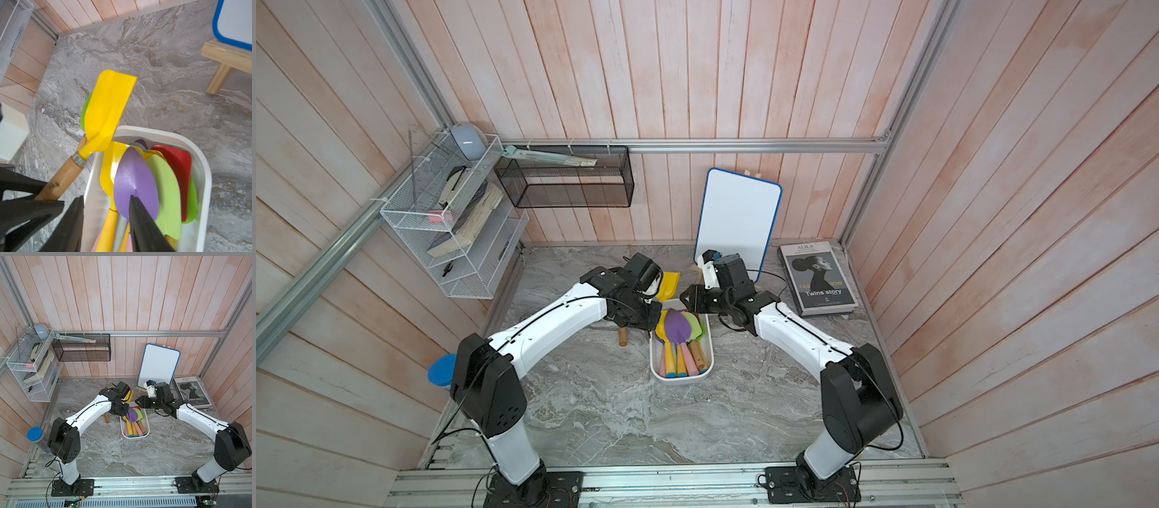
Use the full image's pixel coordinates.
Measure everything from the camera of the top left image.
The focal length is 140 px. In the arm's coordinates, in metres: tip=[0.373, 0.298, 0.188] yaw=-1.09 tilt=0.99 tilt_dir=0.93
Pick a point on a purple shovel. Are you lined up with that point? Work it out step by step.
Purple shovel: at (134, 181)
Spot straight below the gripper: (157, 196)
Offset right in the image ~ -0.022 m
Offset up in the image ~ 0.017 m
Image right, in the arm's axes = (cos(yaw), sin(yaw)) = (cos(-1.09), sin(-1.09)) = (0.462, -0.887)
Image up, in the arm's axes = (-sin(yaw), cos(yaw)) = (0.887, 0.462)
Move = offset right * image right + offset up * image up = -0.022 * (0.462, -0.887) + 0.017 * (0.887, 0.462) = (0.005, 0.027) m
Target = tip + move = (0.373, 0.298) + (0.005, 0.027) = (0.378, 0.325) m
Distance to move = sqrt(0.005**2 + 0.027**2) = 0.027 m
Lined up (within 0.02 m)? 0.027 >= 0.02, so no
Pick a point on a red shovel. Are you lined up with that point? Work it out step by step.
Red shovel: at (176, 166)
Spot straight below the gripper: (157, 196)
Offset right in the image ~ 0.024 m
Offset up in the image ~ 0.037 m
Image right, in the arm's axes = (cos(yaw), sin(yaw)) = (cos(-1.09), sin(-1.09)) = (0.462, -0.887)
Image up, in the arm's axes = (-sin(yaw), cos(yaw)) = (0.887, 0.462)
Move = offset right * image right + offset up * image up = 0.024 * (0.462, -0.887) + 0.037 * (0.887, 0.462) = (0.044, -0.004) m
Target = tip + move = (0.373, 0.298) + (0.044, -0.004) = (0.417, 0.294) m
Distance to move = sqrt(0.044**2 + (-0.004)**2) = 0.044 m
Lined up (within 0.02 m)? 0.044 >= 0.02, so no
